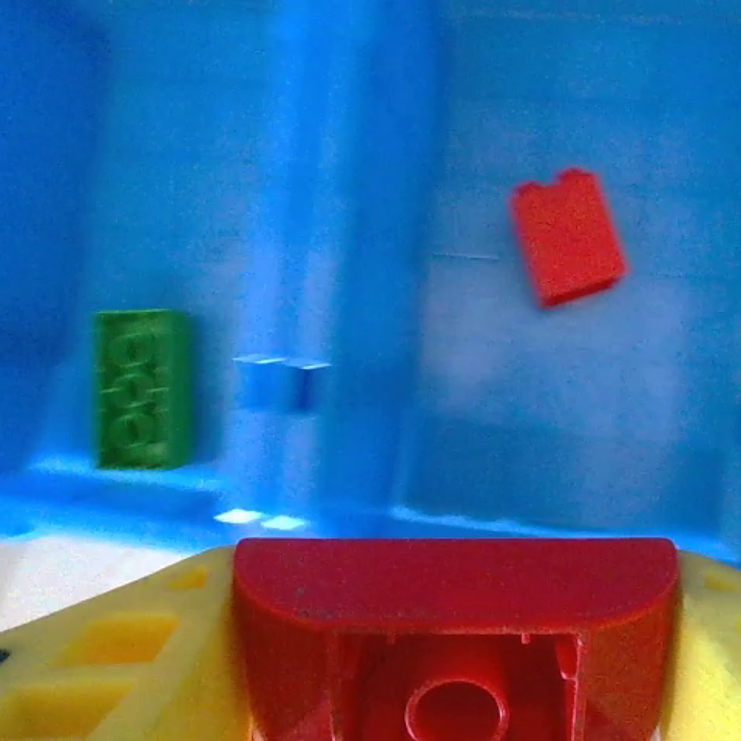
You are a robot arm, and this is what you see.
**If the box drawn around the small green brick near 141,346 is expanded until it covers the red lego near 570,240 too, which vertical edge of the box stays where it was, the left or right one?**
Left.

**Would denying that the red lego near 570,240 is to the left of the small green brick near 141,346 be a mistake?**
No.

